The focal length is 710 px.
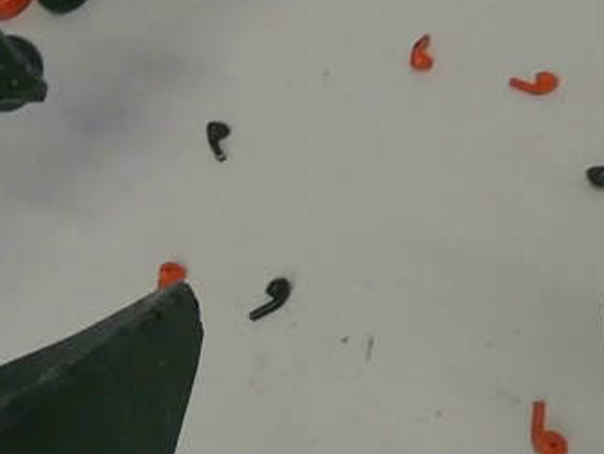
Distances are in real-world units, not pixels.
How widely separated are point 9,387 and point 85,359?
11 millimetres

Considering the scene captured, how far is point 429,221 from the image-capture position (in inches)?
17.25

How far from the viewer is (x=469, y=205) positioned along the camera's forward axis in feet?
1.42

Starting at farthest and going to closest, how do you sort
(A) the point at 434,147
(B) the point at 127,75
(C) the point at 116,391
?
(B) the point at 127,75 > (A) the point at 434,147 > (C) the point at 116,391

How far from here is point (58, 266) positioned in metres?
0.53

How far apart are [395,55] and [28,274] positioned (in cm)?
30.6

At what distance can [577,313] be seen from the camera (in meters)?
0.38

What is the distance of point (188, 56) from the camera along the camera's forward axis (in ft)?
1.92

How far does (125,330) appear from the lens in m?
0.12

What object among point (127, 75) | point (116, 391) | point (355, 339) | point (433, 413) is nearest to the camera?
point (116, 391)

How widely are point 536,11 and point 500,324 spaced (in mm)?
237

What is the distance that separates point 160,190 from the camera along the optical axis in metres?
0.53

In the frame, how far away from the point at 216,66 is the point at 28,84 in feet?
0.55

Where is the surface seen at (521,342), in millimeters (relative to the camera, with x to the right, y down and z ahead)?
(123, 65, 382)

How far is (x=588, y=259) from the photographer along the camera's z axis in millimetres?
389

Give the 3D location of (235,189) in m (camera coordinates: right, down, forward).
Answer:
(-0.044, -0.027, 0.504)

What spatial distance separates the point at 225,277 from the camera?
18.61 inches

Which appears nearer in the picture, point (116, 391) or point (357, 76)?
point (116, 391)

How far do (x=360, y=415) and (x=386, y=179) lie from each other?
15.4cm

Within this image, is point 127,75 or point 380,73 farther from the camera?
point 127,75

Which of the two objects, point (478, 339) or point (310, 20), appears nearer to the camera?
point (478, 339)

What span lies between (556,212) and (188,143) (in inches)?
10.80

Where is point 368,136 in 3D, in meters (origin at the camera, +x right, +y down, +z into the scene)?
(0.046, -0.062, 0.485)
